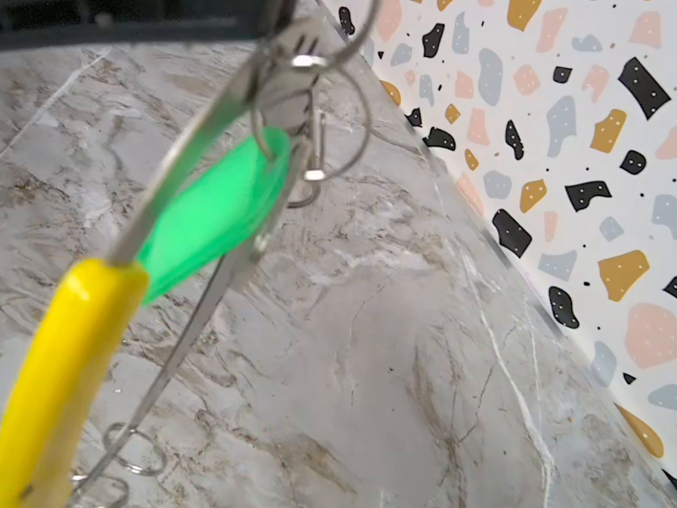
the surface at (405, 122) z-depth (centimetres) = 71
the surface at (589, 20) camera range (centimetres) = 54
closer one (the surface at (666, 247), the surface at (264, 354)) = surface at (264, 354)
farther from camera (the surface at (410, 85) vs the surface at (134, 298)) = surface at (410, 85)
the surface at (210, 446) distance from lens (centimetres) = 34
